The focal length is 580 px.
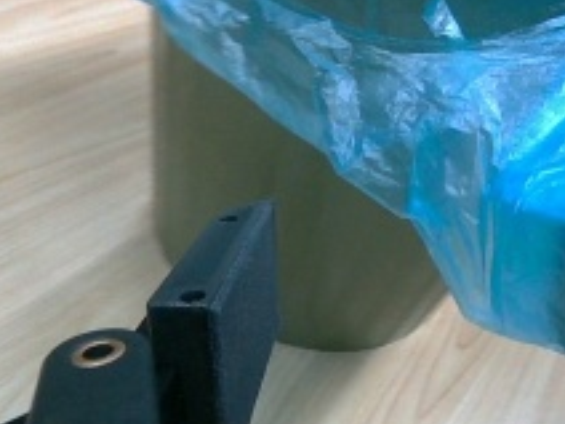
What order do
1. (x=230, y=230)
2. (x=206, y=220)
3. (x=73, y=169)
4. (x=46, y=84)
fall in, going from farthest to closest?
(x=46, y=84)
(x=73, y=169)
(x=206, y=220)
(x=230, y=230)

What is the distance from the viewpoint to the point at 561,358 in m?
0.288

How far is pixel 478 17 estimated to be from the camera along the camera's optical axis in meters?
0.098

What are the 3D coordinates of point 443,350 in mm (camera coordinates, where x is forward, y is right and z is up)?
(276, 80, -69)

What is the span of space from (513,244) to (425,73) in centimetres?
3.1

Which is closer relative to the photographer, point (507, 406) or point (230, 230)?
point (230, 230)

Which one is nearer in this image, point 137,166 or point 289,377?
point 289,377

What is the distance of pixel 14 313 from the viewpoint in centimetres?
24.5

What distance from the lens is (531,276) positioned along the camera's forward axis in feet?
0.296

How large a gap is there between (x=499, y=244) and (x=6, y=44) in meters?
0.361

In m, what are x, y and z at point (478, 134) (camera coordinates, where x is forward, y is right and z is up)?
(0.089, 0.031, 0.012)

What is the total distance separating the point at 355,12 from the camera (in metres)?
0.119

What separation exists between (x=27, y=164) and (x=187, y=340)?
25.9 centimetres

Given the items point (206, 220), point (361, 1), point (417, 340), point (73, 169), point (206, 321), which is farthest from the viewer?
point (73, 169)

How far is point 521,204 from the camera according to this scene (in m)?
0.086

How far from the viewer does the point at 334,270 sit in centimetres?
22.8

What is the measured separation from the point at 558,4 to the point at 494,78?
17 mm

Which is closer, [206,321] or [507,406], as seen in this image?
[206,321]

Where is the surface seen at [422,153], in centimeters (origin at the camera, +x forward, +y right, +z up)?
(9.4, 2.3, 1.0)

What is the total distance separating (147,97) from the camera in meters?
0.369

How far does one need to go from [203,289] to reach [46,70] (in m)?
0.328

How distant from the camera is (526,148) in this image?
8.7 cm

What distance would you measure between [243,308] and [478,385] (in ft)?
0.713
